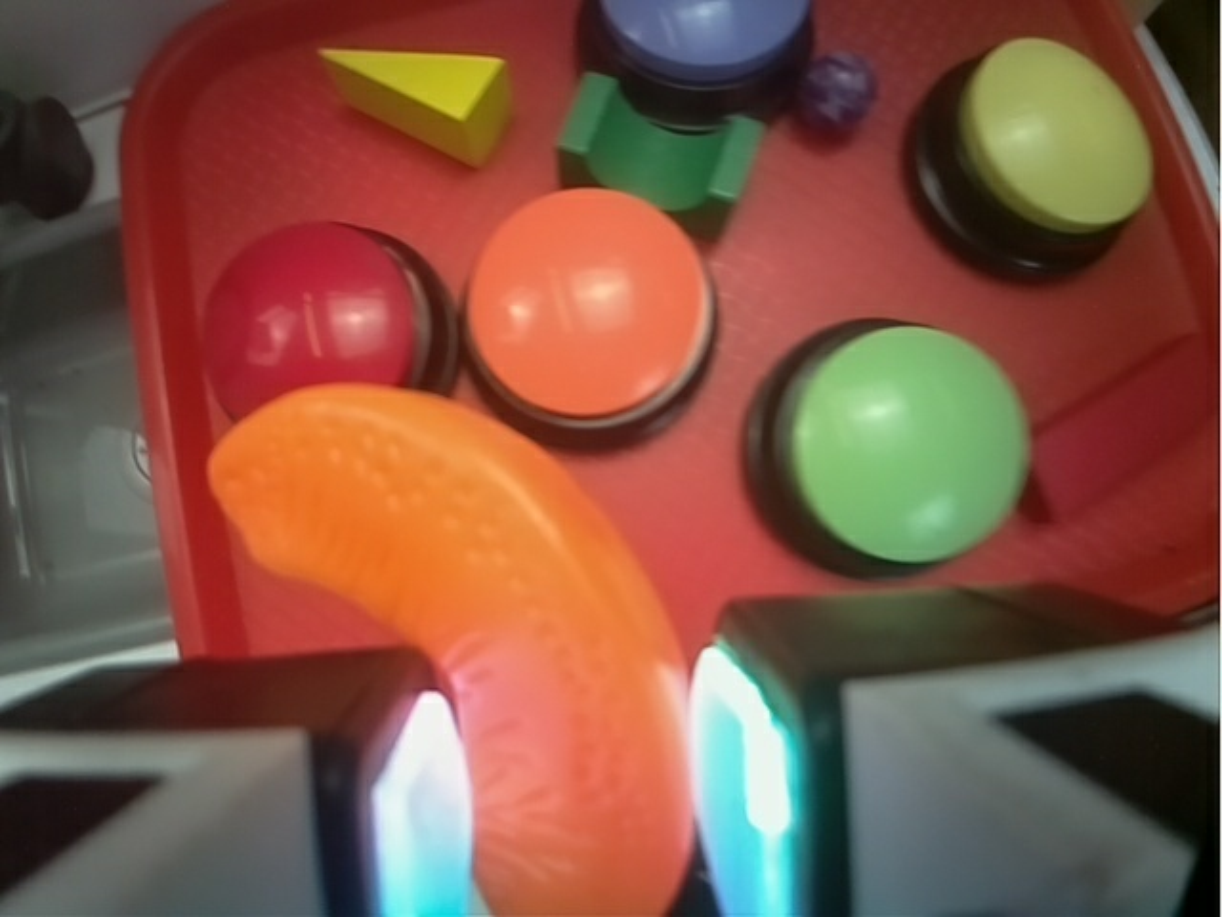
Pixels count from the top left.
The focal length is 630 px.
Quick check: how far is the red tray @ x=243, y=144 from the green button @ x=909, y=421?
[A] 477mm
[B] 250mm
[B]
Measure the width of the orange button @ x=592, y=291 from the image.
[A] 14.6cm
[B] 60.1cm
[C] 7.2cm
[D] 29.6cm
[C]
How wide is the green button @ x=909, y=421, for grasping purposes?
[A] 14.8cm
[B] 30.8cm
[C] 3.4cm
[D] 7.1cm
[D]
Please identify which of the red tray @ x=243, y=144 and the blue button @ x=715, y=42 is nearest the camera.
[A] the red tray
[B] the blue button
[B]
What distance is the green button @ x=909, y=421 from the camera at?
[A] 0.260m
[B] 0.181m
[B]
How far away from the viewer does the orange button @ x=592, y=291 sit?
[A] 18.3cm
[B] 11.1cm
[A]
